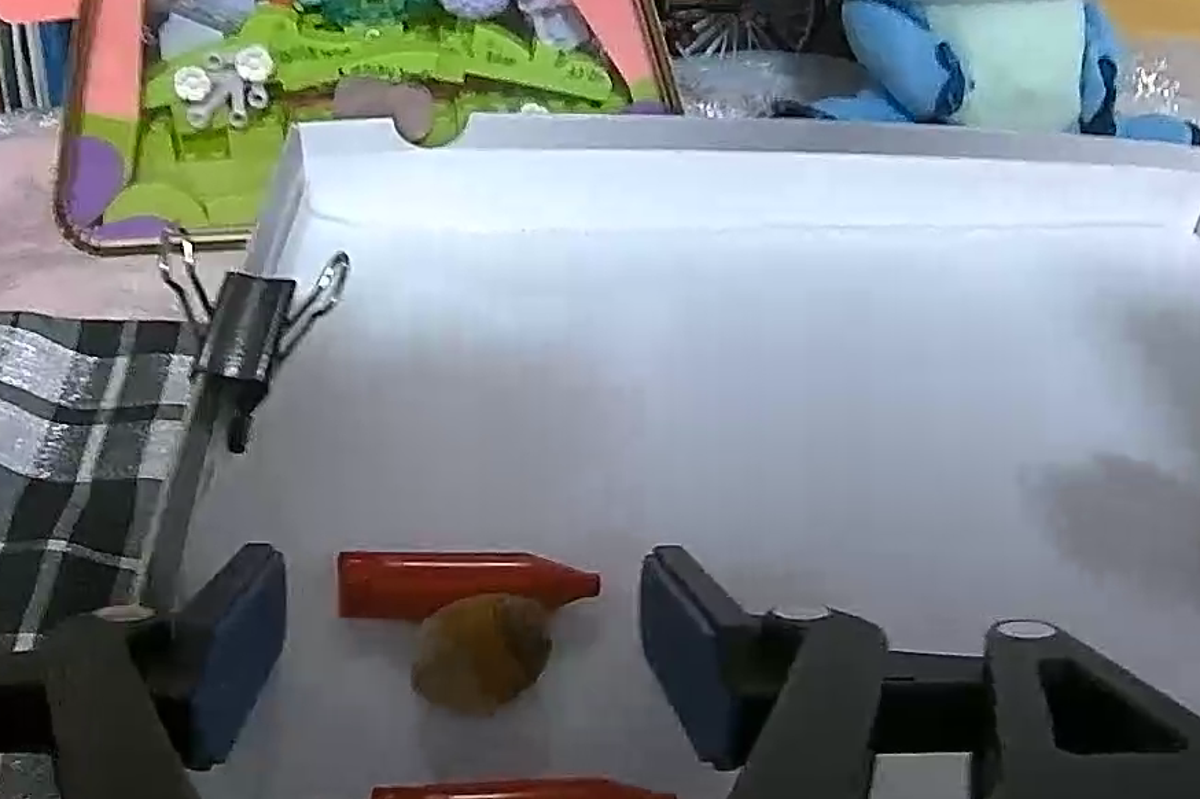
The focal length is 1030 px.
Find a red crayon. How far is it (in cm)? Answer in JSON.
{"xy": [381, 584], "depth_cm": 17.4}
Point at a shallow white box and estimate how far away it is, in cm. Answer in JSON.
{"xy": [938, 386], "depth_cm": 22.4}
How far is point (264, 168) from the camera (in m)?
0.28
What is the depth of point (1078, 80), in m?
0.28
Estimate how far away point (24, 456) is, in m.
0.21
